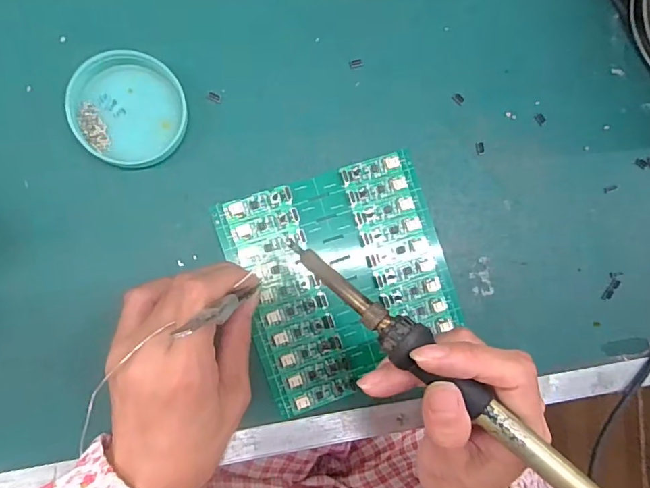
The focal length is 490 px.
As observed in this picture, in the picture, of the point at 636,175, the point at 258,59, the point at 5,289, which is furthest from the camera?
the point at 636,175

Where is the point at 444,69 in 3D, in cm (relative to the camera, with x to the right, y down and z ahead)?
(8.2, -11.7, 34.2)

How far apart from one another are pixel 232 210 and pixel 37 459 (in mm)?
184

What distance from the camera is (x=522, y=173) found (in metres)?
0.343

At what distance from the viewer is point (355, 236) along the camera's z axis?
32.0cm

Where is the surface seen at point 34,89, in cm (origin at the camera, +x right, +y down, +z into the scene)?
(-16.9, -8.9, 29.8)

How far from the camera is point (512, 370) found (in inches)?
8.05

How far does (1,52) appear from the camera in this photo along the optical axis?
0.977ft

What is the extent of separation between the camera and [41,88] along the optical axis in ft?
0.978

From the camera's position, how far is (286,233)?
0.313m

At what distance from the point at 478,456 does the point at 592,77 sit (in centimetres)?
28.3

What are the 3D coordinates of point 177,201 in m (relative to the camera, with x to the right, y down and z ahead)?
(-0.090, -0.025, 0.304)

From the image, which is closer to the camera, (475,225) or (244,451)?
(244,451)

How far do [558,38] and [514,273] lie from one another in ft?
0.557

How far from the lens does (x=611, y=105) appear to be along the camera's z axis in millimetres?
361

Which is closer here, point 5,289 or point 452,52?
point 5,289

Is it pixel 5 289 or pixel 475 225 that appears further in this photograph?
pixel 475 225

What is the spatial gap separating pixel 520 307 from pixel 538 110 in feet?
0.453

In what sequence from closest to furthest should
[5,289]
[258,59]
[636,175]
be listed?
1. [5,289]
2. [258,59]
3. [636,175]

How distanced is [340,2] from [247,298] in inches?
8.07

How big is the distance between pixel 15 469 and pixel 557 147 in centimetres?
40.1

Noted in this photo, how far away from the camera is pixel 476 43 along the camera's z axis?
349 mm

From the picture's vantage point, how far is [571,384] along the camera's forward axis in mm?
332
